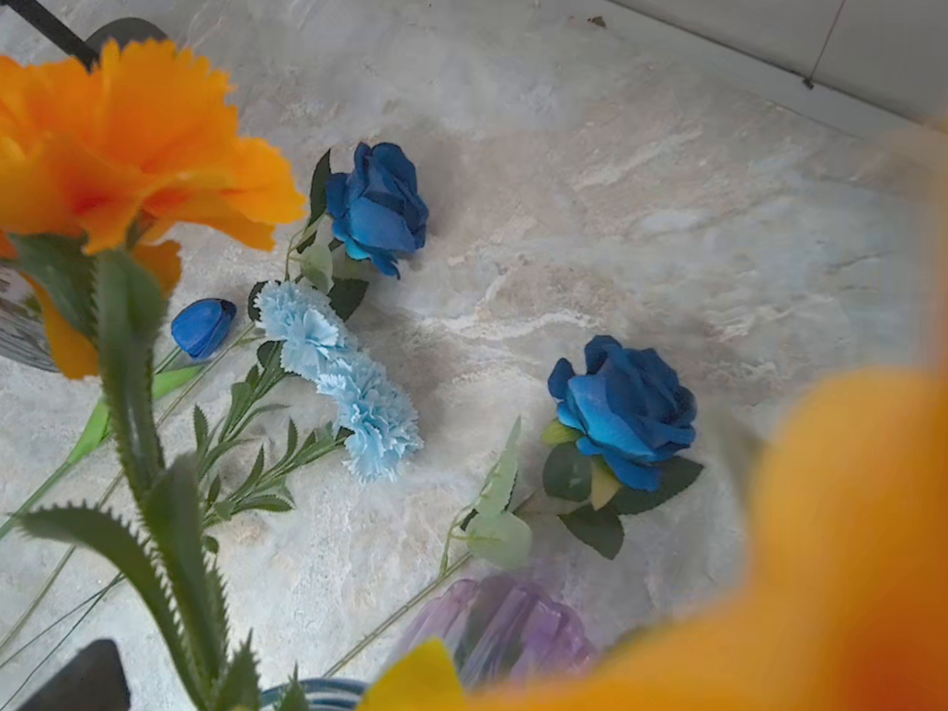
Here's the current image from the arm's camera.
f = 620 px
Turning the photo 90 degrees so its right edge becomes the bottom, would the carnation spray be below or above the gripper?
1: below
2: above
2: above
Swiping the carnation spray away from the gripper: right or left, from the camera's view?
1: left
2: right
1: left
